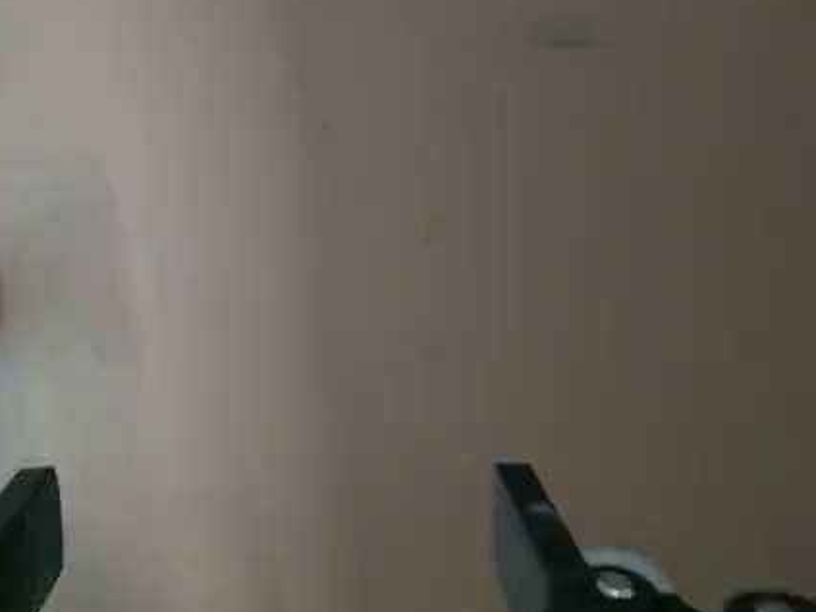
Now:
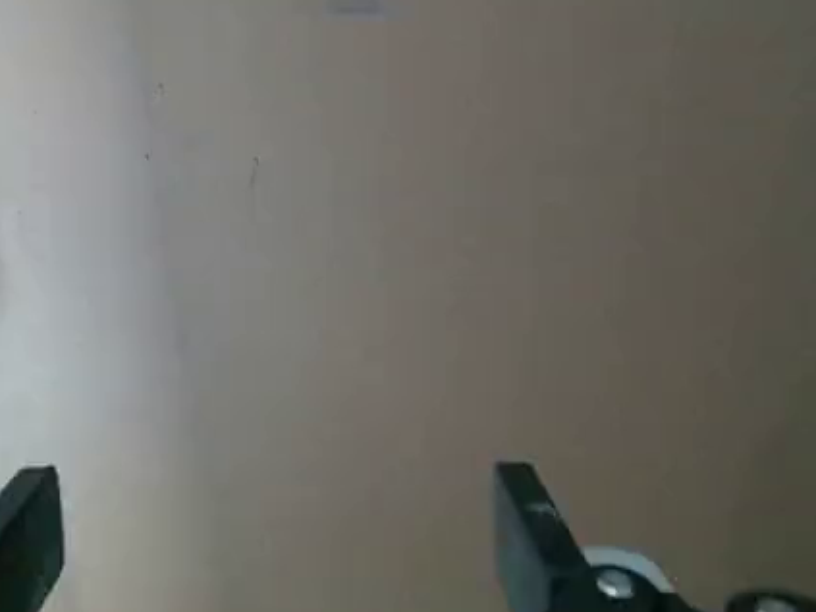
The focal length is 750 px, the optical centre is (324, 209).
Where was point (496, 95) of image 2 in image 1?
[729, 148]
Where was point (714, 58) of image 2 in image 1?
out of view
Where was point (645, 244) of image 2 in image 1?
out of view
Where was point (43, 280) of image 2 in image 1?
[180, 335]
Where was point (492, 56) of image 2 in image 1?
[729, 103]
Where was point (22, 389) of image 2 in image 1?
[154, 446]
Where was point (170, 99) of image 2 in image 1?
[335, 140]
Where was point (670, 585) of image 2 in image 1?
on the gripper
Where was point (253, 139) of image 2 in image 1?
[431, 190]
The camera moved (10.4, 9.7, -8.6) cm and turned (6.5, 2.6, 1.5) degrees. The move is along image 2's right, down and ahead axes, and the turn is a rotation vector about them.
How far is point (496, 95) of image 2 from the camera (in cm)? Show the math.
Same point in image 1: (729, 148)
Lens distortion: small
Without the rotation = (729, 148) rotated by (-6.5, -2.6, -1.5) degrees = (684, 224)
Parallax in x = 684 - 496 = 188 px
Pixels from centre = 684 - 324 = 360 px
Depth = (focal length * move right - pixels from centre * move ahead) / parallax = (750 * 10.4 - 360 * (-8.6)) / 188 = (7800 - (-3096)) / 188 = 10896 / 188 = 58.0 cm
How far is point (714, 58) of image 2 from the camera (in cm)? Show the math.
Same point in image 1: out of view, so can't triangulate
Estimated depth ~ 56.1 cm
